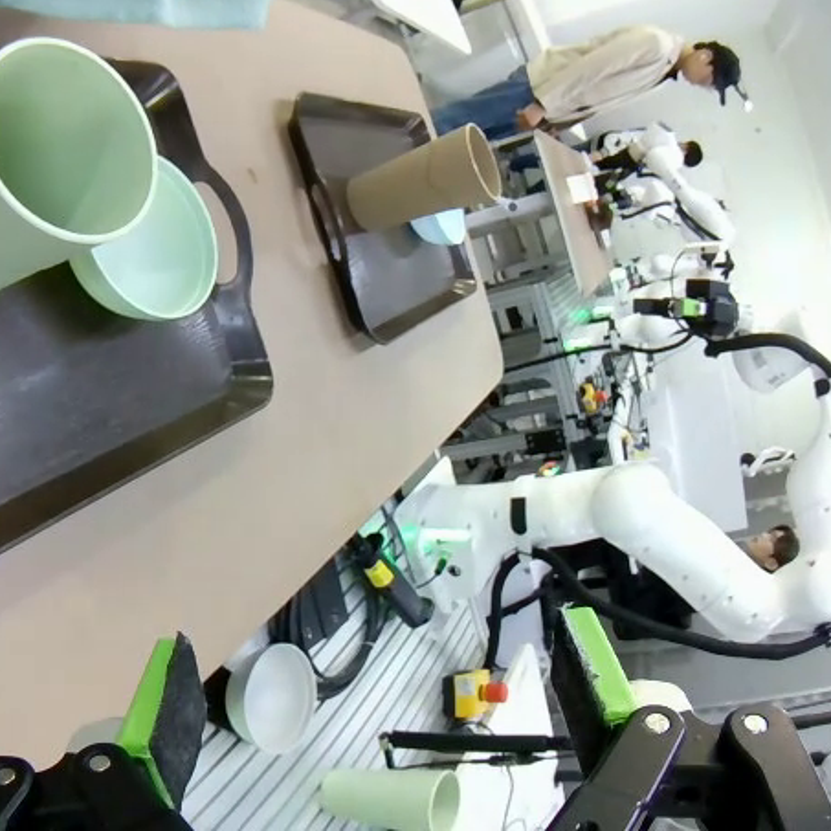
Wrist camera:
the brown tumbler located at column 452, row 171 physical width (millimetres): 68
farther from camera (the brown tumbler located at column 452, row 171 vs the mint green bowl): brown tumbler
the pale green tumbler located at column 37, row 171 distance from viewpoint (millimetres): 283
